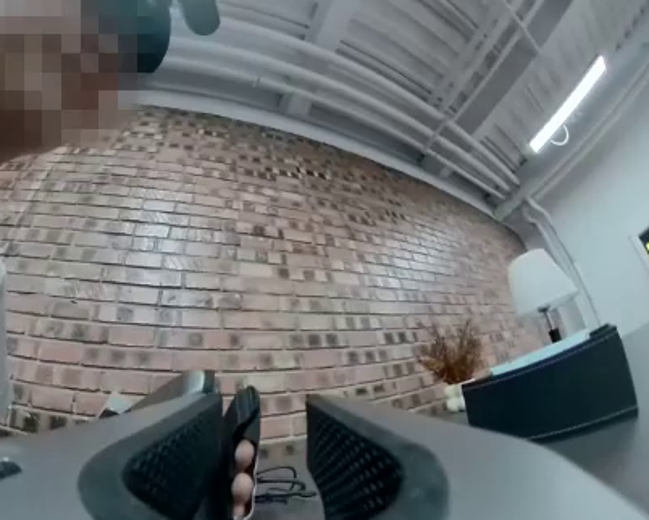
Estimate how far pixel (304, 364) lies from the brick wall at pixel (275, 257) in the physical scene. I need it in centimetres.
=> 36.5 centimetres
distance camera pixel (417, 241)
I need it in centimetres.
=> 143.6 centimetres
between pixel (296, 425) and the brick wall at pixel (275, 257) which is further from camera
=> the brick wall at pixel (275, 257)
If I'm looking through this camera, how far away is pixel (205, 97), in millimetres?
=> 1458 millimetres
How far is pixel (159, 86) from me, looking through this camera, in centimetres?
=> 135.5 centimetres
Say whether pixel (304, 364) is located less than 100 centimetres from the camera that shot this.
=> yes
